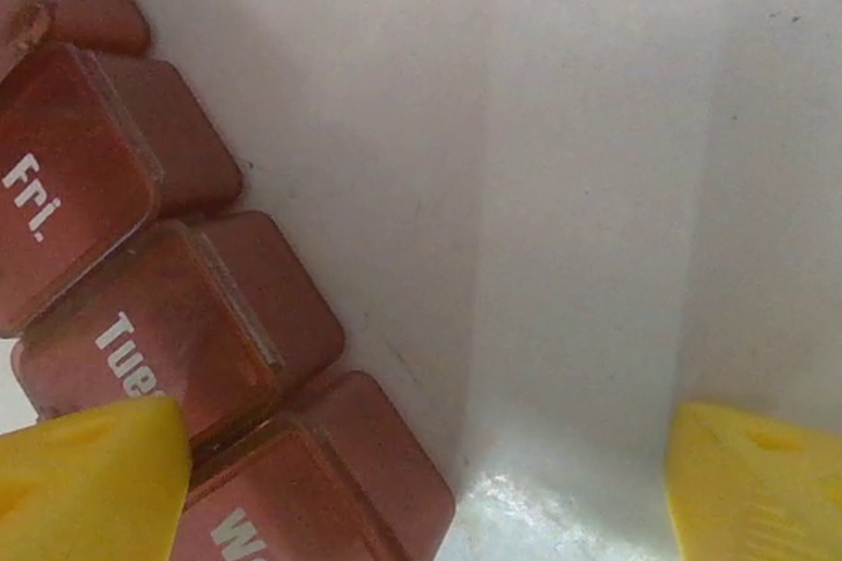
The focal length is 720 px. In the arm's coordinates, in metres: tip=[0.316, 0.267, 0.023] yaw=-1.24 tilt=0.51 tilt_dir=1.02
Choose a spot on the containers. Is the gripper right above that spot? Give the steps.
Containers: pixel (109, 288)
Going straight down, the gripper lands at: (450, 406)
Error right in the image ≈ -0.039 m
Error up in the image ≈ 0.019 m
Image right, in the arm's axes = (cos(yaw), sin(yaw)) = (cos(-1.24), sin(-1.24)) = (0.325, -0.946)
Image up, in the arm's axes = (-sin(yaw), cos(yaw)) = (0.946, 0.325)
Move = error right · image right + error up · image up = -0.039 · (0.325, -0.946) + 0.019 · (0.946, 0.325) = (0.005, 0.043) m
New position = tip + move = (0.316, 0.267) + (0.005, 0.043) = (0.321, 0.310) m
Length of the move = √(0.005² + 0.043²) = 0.043 m
Lined up (within 0.02 m)? 0.043 ≥ 0.02, so no
